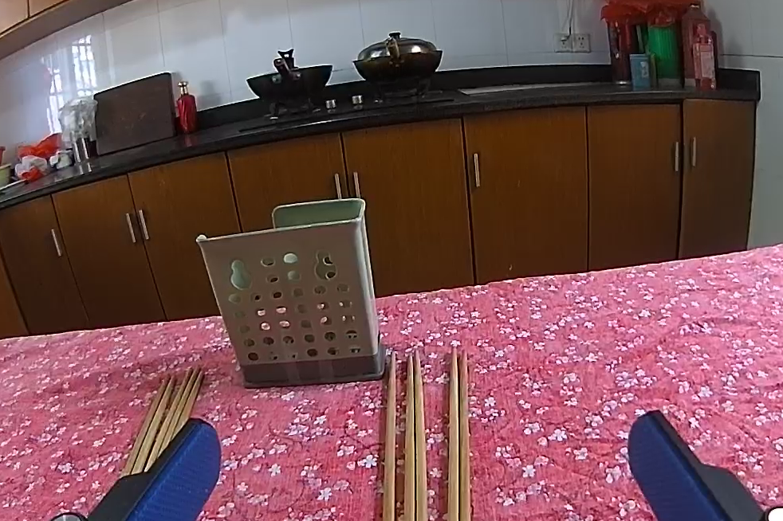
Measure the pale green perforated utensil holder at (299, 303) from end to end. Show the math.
True size ≈ 15.9 cm
Opposite edges: (278, 206), (305, 384)
Size in the image = √((305 - 278)² + (384 - 206)²) = 180 px
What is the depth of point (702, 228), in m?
1.709
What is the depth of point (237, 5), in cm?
177.6
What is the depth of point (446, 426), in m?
0.354
